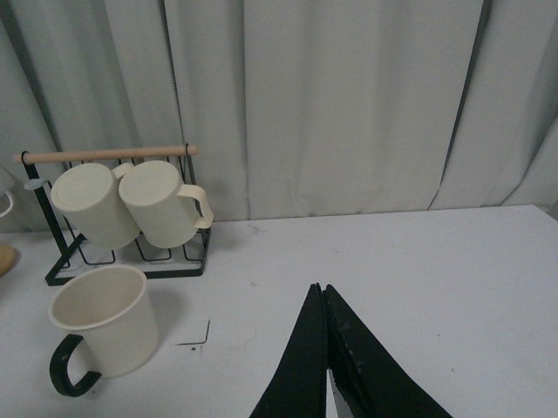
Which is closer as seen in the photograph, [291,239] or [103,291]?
[103,291]

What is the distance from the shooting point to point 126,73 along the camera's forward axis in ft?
1.52

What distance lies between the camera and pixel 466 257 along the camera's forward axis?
537 millimetres

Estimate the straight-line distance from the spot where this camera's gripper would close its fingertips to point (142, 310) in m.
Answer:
0.31

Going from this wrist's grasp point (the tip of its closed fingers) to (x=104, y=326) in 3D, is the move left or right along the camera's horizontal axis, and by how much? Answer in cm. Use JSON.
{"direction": "left", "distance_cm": 17.2}

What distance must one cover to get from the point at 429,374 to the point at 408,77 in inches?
15.27

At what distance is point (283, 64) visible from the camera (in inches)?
18.46

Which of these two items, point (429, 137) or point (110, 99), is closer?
point (110, 99)

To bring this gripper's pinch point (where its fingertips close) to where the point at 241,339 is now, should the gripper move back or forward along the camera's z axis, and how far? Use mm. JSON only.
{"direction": "forward", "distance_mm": 312}

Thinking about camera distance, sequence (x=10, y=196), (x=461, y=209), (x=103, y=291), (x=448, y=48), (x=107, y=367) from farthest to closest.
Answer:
(x=461, y=209) > (x=10, y=196) > (x=448, y=48) > (x=103, y=291) > (x=107, y=367)

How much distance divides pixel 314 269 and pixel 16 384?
0.38 meters

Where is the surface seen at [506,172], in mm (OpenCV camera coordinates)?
(402, -71, 608)

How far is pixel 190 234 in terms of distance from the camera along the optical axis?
48.1cm

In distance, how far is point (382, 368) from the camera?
0.07 metres

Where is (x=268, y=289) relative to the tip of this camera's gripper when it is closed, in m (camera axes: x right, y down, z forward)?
(-0.023, 0.084, 0.384)

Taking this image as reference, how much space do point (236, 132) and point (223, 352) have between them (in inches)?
12.33

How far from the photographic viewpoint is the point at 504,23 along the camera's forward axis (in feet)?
1.48

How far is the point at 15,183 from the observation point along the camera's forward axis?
1.841ft

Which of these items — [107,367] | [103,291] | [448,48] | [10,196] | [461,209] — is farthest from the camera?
[461,209]

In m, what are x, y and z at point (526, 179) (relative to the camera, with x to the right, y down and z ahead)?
(0.443, -0.060, 0.618)

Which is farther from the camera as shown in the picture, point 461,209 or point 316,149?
point 461,209

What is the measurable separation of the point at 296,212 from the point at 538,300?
38.0 centimetres

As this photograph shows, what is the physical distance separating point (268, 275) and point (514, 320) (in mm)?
323

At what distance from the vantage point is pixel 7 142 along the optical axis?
516mm

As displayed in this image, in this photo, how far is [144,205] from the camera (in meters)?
0.41

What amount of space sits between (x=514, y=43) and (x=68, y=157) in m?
0.62

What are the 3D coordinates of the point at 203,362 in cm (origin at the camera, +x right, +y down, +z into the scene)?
(-8.5, 16.7, 38.5)
